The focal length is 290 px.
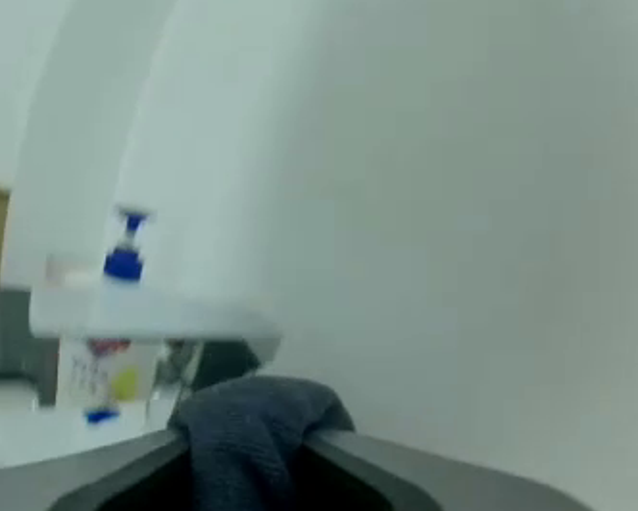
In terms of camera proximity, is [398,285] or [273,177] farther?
[273,177]

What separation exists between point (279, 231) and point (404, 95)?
12.0cm

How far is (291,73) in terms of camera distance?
225 millimetres

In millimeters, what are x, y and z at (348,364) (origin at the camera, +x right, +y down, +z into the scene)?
(19, 62, 164)

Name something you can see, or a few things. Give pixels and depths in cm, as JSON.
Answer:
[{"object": "cloth", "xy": [239, 502], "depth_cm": 6.8}]

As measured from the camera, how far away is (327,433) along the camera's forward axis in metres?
0.090

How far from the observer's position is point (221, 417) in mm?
81

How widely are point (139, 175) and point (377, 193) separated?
40.9 centimetres

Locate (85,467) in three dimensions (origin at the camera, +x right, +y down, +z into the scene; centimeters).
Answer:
(-5.6, 5.5, 4.6)

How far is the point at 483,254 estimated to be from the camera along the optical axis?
133 millimetres

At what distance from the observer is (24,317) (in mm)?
286

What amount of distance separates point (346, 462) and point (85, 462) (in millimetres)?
73

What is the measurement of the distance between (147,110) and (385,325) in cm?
52.4

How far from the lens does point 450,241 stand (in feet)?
0.469

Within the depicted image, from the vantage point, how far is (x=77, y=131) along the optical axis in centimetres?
41.2

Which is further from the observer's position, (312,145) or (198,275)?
(198,275)

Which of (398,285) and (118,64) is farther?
(118,64)

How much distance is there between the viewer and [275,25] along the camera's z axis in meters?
0.246
